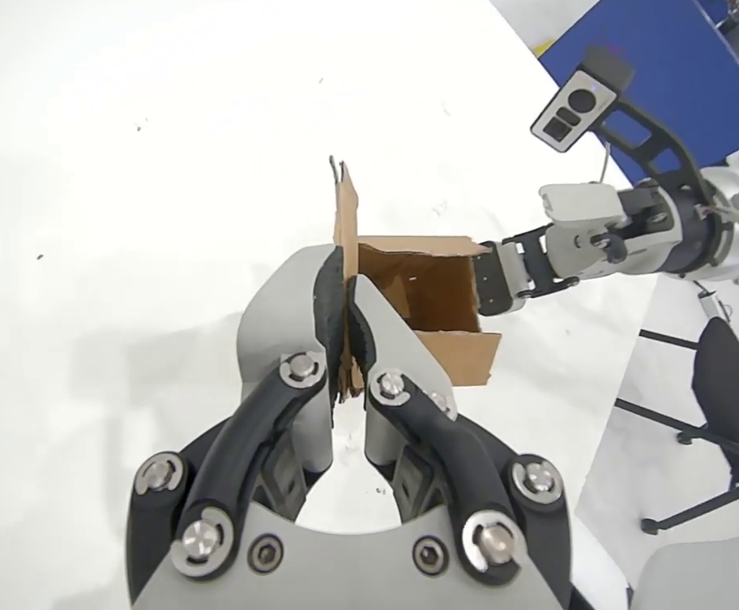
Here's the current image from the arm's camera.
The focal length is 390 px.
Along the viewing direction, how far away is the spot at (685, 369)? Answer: ~197.8 centimetres
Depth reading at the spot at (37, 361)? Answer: ~18.8 centimetres
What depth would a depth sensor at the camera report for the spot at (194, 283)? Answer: ~24.2 centimetres
